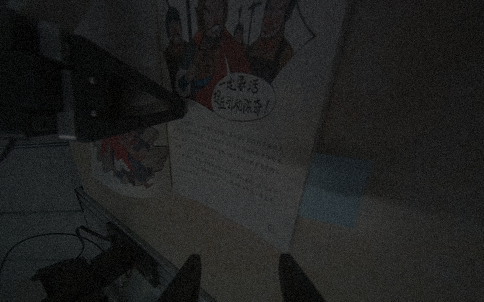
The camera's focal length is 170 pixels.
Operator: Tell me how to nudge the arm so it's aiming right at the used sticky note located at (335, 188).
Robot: right by 6.8 centimeters, then up by 1.5 centimeters
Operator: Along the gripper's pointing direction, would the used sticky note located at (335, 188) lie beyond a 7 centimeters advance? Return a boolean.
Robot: false
